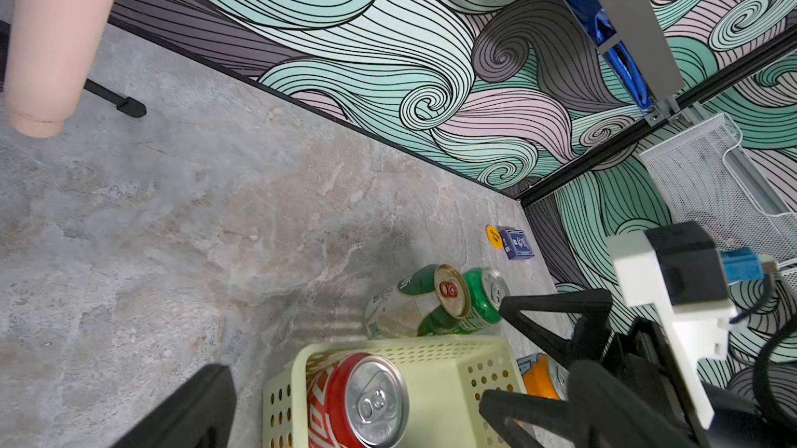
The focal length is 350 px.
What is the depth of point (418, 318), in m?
0.354
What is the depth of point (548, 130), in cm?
78.3
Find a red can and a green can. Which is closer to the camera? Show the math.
Red can: at (359, 398), depth ≈ 23.2 cm
Green can: at (483, 279), depth ≈ 41.1 cm
Depths: 23.2 < 41.1
Closer to the camera: red can
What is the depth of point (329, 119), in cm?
59.3
